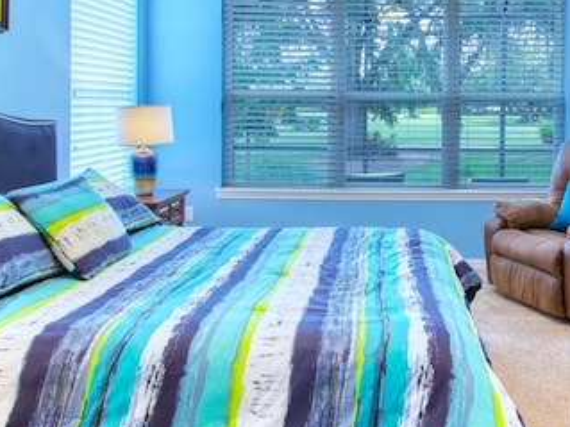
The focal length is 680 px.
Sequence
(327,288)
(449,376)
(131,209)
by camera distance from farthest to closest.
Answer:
(131,209) > (327,288) > (449,376)

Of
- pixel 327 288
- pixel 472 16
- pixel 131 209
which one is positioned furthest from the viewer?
pixel 472 16

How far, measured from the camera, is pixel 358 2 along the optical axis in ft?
16.4

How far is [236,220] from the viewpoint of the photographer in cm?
529

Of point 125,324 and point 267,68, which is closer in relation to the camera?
point 125,324

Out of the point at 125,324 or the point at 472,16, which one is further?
the point at 472,16

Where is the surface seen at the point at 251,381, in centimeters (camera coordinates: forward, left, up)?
(171, 8, -41)

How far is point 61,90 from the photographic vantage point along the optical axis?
3970 millimetres

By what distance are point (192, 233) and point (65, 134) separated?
1.20m

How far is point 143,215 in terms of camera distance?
3457 mm

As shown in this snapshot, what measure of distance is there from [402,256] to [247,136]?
2859 millimetres

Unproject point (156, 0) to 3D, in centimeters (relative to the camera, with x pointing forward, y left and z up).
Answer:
(519, 93, 157)

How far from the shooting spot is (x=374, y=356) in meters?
1.68

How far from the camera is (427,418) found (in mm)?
1611

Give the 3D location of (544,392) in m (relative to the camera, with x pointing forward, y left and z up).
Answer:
(2.90, -1.15, -0.80)

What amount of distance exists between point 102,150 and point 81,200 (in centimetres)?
190

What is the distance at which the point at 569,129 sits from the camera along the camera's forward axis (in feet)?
16.1

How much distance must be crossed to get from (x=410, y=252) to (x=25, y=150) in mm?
1885

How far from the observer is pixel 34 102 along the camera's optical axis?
146 inches

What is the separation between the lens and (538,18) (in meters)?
4.85

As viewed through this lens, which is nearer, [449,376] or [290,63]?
[449,376]

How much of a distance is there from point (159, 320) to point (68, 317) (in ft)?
0.87

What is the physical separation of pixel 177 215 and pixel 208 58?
133 centimetres
